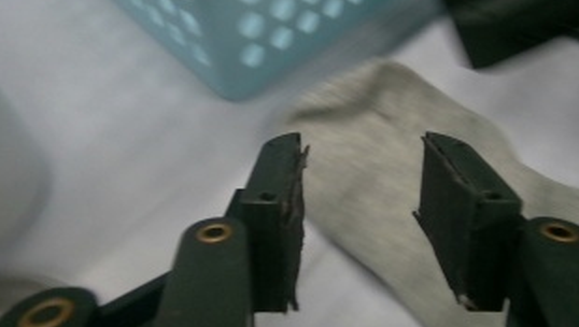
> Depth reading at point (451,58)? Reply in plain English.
The depth is 18.9cm.
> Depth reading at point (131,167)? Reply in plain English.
The depth is 15.6cm.
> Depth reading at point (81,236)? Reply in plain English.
The depth is 14.2cm.
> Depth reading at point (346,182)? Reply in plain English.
The depth is 15.4cm.
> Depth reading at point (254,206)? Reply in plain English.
The depth is 7.3cm.
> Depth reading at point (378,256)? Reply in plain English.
The depth is 13.9cm.
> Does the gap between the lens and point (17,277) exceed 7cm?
yes
